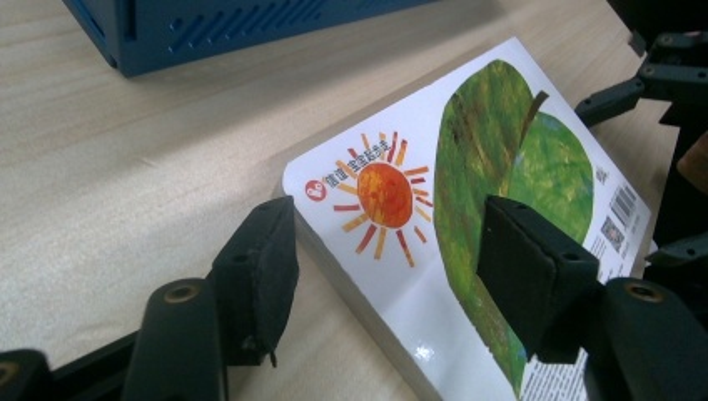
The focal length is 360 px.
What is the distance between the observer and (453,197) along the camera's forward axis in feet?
0.48

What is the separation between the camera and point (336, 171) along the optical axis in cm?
12.3

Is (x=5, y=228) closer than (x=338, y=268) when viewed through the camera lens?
Yes

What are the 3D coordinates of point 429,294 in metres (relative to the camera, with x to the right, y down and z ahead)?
(0.026, 0.032, 0.123)

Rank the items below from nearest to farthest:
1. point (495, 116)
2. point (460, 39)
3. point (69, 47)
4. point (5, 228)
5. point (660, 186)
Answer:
point (5, 228) < point (69, 47) < point (495, 116) < point (460, 39) < point (660, 186)

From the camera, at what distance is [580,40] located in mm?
308

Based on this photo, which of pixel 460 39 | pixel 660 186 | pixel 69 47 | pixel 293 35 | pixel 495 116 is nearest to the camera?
pixel 69 47

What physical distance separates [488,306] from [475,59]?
12.8cm

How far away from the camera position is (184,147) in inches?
4.21

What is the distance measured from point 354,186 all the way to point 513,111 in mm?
111

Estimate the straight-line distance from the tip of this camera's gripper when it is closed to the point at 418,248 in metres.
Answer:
0.02

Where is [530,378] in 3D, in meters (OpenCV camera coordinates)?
(0.064, 0.064, 0.130)

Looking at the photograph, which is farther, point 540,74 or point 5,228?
point 540,74

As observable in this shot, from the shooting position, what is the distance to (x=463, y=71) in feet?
0.59

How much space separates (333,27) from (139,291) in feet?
0.42

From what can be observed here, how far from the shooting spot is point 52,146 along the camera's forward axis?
0.298ft

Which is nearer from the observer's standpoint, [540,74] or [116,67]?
[116,67]

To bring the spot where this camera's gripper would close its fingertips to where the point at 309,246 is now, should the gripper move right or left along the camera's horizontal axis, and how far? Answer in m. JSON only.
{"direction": "left", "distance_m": 0.023}

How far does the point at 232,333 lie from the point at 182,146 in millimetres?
64

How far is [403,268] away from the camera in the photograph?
12.1cm

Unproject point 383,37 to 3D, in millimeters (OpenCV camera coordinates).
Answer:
(14, -78, 173)

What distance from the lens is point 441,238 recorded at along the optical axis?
0.441 feet

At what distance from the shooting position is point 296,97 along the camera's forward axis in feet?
0.44

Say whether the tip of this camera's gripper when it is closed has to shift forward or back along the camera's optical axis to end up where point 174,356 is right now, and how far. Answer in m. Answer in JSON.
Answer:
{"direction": "back", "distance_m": 0.064}

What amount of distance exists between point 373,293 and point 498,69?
148 millimetres

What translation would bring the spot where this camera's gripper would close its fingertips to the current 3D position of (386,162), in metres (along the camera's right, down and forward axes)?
(0.002, -0.021, 0.021)

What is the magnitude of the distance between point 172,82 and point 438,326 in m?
0.12
